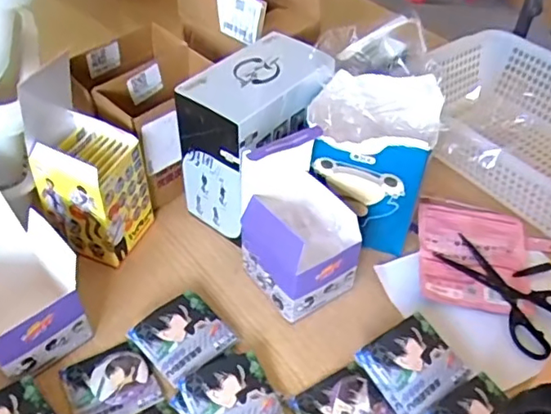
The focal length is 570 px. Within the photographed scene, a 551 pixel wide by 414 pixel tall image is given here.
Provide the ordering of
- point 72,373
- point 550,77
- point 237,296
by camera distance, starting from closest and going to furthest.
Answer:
point 72,373, point 237,296, point 550,77

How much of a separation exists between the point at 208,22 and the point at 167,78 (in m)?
0.115

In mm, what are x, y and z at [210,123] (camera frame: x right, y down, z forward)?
(-70, -90, 611)

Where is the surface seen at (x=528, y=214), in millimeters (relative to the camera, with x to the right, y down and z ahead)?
(331, 10, 744)

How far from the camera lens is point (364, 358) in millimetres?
584

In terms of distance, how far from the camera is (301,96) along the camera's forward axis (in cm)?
65.5

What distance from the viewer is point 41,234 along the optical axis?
59.0cm

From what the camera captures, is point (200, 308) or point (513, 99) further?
point (513, 99)

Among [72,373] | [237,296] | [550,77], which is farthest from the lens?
[550,77]

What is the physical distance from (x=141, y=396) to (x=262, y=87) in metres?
0.350

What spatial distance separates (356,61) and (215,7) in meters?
0.242

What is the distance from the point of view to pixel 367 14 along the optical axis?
3.932 feet

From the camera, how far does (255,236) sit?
2.059 feet

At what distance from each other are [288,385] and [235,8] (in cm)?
50.9

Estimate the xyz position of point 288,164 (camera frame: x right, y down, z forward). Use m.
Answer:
(0.015, -0.047, 0.641)

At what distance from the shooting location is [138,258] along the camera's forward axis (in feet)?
2.319

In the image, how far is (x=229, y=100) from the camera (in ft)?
2.006

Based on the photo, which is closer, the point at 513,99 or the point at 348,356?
the point at 348,356

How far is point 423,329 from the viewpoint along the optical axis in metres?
0.595

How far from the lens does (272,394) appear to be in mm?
566

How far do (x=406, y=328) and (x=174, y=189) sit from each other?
0.348 m

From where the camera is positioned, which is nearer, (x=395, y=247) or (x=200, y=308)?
(x=200, y=308)

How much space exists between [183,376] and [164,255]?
0.185 m
